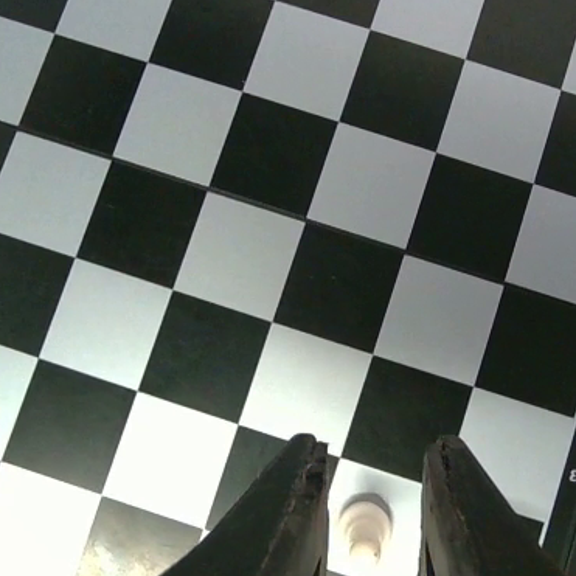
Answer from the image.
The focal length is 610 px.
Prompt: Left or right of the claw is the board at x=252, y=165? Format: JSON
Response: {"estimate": "left"}

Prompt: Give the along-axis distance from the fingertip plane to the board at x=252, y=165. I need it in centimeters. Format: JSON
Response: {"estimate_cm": 10.8}

